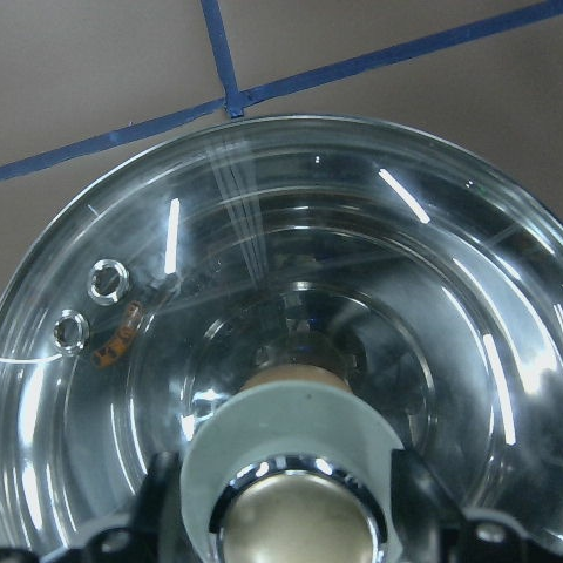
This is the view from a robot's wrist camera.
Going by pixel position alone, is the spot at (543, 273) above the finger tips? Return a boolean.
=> true
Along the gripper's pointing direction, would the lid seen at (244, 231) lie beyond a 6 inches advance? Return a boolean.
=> false
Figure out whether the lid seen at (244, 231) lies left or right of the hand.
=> left
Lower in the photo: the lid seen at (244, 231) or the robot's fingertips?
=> the robot's fingertips
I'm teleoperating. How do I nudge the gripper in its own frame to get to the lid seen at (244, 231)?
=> 0.5 inches left; 2.9 inches up; 2.6 inches forward
